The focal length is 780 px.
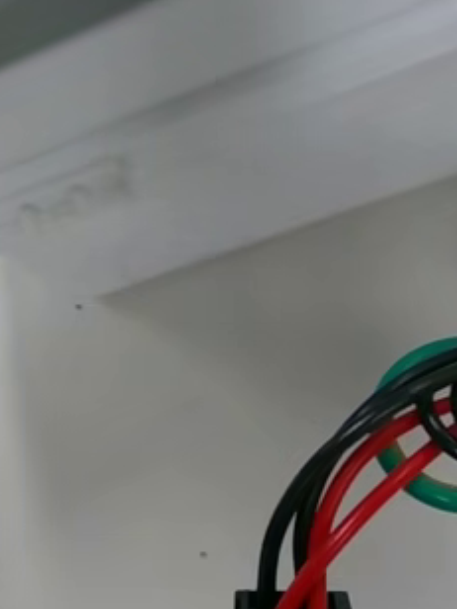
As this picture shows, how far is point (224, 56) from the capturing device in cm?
18.4

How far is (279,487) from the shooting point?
269mm

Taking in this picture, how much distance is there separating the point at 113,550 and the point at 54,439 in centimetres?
5.0

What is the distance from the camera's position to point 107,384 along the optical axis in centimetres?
30.5

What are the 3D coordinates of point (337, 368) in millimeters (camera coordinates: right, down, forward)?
(39, 23, 274)

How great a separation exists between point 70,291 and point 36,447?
0.062m

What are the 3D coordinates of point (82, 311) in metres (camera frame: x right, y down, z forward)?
(-0.058, 0.003, 0.318)

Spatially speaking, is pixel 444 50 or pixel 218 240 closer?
pixel 444 50

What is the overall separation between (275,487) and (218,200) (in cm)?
10.0

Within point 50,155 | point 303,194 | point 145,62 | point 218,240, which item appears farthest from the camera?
point 218,240

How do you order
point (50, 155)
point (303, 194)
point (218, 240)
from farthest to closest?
point (218, 240)
point (303, 194)
point (50, 155)

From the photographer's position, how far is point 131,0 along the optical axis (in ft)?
0.517

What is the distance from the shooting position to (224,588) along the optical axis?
0.869 ft

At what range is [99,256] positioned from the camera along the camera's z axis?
0.899ft

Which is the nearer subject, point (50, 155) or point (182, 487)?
point (50, 155)

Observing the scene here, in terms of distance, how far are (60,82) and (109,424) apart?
149 mm

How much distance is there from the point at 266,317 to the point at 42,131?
118 mm

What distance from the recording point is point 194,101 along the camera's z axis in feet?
0.641

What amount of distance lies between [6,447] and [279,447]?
4.42 inches

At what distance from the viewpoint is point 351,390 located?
0.270 meters

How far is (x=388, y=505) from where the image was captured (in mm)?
254

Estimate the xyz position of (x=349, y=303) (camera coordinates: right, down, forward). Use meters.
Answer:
(0.044, 0.000, 0.280)
